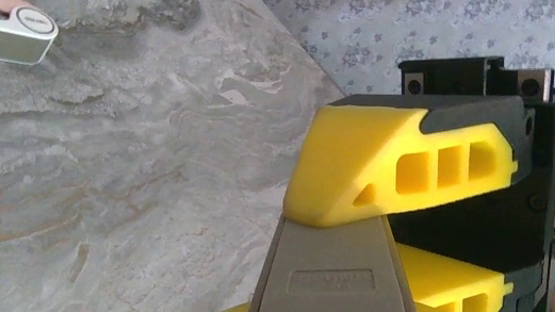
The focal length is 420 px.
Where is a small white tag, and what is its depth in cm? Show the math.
Position in the image: (16, 33)
Edge pixels: (20, 6), (20, 63)
Apparent span = 63 − 6 = 57 px
Real span ≈ 3.5 cm
Depth = focal length × real span / apparent span = 420 × 3.5 / 57 = 25.8 cm
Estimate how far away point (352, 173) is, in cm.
9.9
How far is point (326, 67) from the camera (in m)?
0.693
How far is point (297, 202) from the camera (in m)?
0.102
